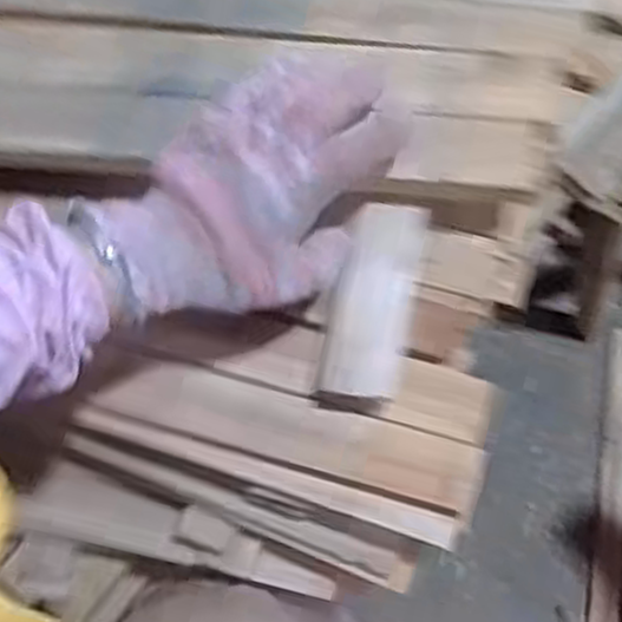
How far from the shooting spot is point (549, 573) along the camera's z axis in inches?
51.67

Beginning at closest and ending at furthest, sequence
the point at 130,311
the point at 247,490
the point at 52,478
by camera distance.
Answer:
the point at 130,311 < the point at 247,490 < the point at 52,478

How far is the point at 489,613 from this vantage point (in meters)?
1.300

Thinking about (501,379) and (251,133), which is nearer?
(251,133)

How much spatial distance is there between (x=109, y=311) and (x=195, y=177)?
7.9cm

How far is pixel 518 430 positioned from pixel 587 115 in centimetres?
61.2

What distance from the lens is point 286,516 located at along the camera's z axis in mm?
651

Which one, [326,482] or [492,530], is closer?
[326,482]

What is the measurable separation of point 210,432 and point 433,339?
6.37 inches

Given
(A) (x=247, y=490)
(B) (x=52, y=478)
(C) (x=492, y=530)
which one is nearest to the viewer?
(A) (x=247, y=490)

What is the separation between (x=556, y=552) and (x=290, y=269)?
3.187 feet

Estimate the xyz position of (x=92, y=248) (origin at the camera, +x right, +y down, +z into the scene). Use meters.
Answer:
(-0.106, -0.031, 0.466)

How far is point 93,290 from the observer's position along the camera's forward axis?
455 millimetres

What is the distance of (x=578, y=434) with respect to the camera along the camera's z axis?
1.354 metres

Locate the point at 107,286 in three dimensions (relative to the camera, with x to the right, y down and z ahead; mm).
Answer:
(-98, -13, 463)

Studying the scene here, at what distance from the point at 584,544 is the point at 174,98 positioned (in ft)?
3.304

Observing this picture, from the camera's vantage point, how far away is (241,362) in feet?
2.003

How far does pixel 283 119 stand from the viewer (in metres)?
0.492

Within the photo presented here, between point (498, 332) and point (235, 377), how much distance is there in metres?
0.842

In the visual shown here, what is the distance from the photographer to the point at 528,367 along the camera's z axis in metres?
1.366

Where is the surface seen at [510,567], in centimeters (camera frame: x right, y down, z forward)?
(28.6, 36.6, 131.7)

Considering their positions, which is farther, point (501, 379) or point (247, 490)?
point (501, 379)

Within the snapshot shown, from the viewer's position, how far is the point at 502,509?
4.376 feet
